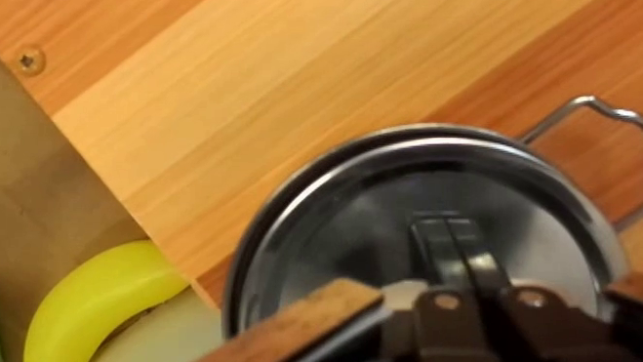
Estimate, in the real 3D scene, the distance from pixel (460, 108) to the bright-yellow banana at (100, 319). The real-world distance between pixel (460, 108) and the bright-yellow banana at (100, 319) is approximately 17.7 cm.
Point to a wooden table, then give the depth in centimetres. (297, 18), 18.9 cm
